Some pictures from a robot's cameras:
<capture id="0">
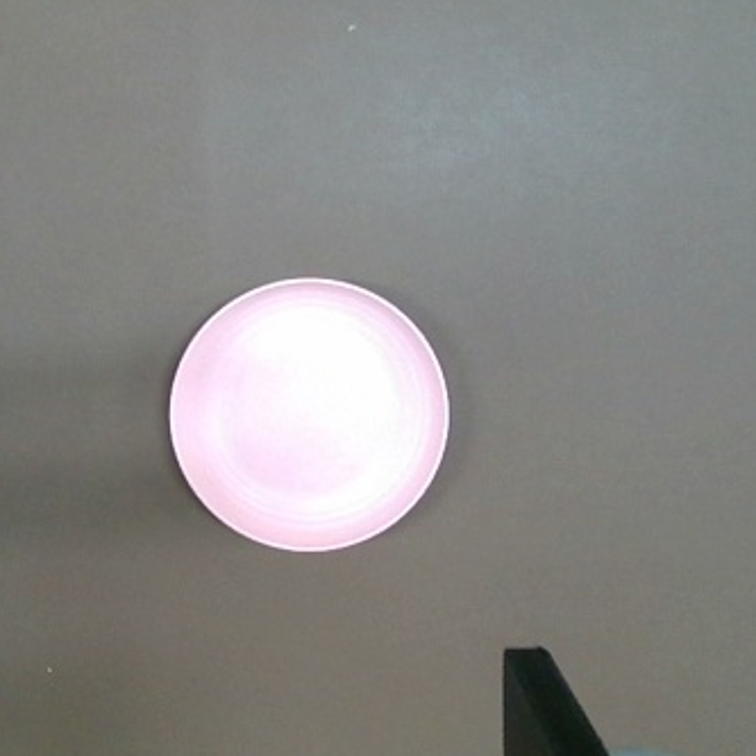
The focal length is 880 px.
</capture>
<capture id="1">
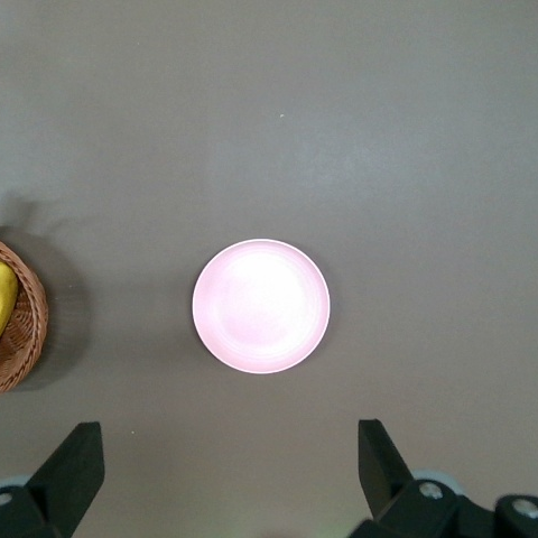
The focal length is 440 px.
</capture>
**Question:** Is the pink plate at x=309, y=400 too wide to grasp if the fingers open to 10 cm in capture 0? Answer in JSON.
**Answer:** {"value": true}

